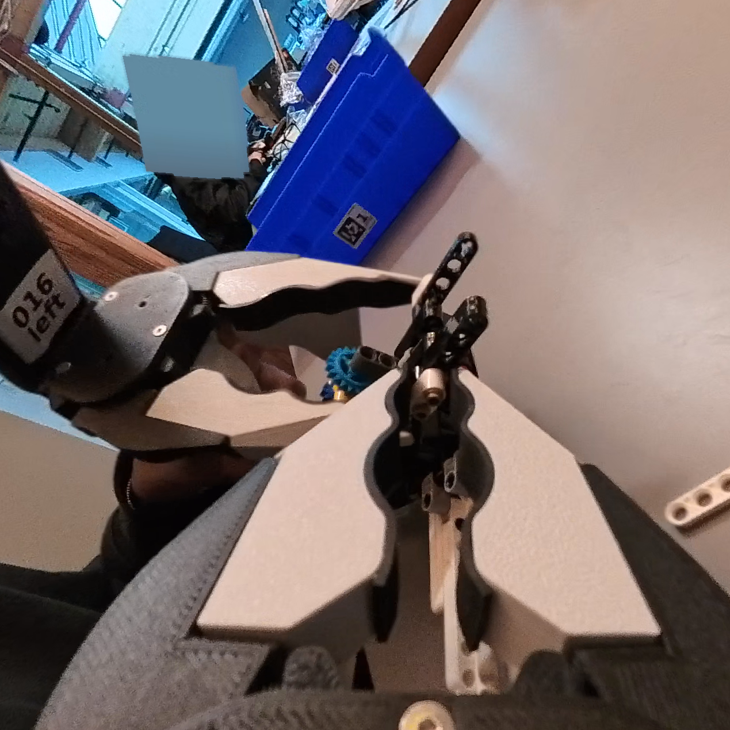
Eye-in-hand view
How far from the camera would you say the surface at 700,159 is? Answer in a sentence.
The camera is 19.4 cm from the surface at 700,159.
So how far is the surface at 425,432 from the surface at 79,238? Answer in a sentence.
They're about 192.1 cm apart.
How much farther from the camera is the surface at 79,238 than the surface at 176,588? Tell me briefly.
About 169.0 cm further away.
